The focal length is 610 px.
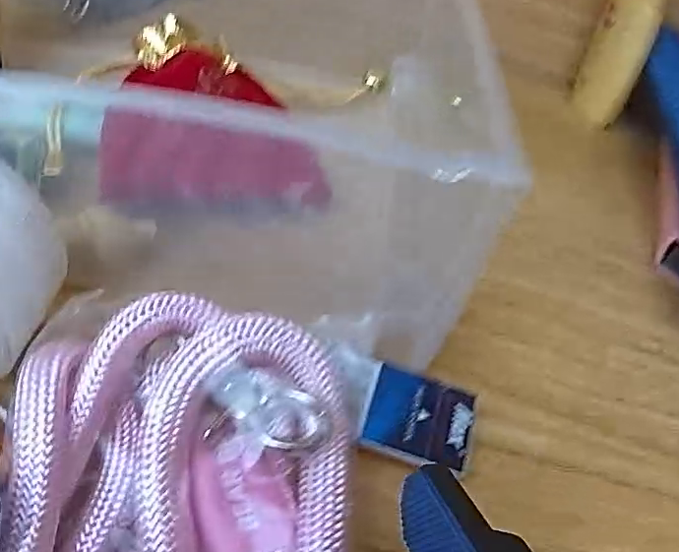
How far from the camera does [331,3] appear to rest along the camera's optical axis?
246 millimetres

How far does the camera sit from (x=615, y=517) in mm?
160

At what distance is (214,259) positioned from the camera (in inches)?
5.98

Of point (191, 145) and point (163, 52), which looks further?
point (163, 52)

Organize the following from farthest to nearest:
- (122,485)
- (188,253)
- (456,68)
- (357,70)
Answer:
1. (357,70)
2. (456,68)
3. (188,253)
4. (122,485)

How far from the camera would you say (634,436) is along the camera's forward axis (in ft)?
0.592

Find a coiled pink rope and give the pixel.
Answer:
(166, 547)

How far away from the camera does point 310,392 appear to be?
138 millimetres

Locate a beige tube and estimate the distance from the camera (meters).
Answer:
(626, 35), 0.266 meters

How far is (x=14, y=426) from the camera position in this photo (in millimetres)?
111

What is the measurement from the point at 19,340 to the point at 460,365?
0.412 feet

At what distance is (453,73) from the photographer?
184 millimetres

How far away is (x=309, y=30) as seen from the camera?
0.257 metres

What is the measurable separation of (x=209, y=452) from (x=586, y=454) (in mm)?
117

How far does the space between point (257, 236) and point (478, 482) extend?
3.50 inches

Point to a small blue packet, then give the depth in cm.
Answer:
(422, 415), 16.0 cm

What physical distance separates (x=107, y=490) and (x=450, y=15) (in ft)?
0.600

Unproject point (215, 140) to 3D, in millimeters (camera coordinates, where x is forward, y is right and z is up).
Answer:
(121, -25, 28)

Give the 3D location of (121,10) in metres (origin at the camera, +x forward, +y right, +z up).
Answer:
(0.255, -0.096, 0.128)
